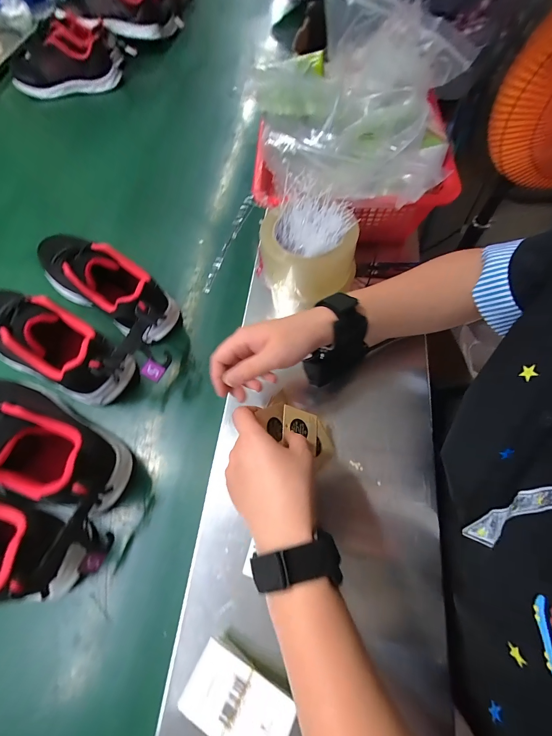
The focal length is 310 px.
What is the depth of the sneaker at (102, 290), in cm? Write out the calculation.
Edge pixels: (41, 241), (173, 329)
Physical span parallel to the image plane ≈ 22.7 cm
Span in the image = √((173 − 41)² + (329 − 241)²) = 159 px
Distance from the camera = focal length × physical span / span in the image = 310 × 22.7 / 159 = 44.3 cm
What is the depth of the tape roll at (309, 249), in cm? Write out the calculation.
Edge pixels: (294, 195), (294, 313)
Physical span parallel to the image plane ≈ 13.9 cm
Span in the image = 313 − 195 = 118 px
Distance from the camera = focal length × physical span / span in the image = 310 × 13.9 / 118 = 36.5 cm
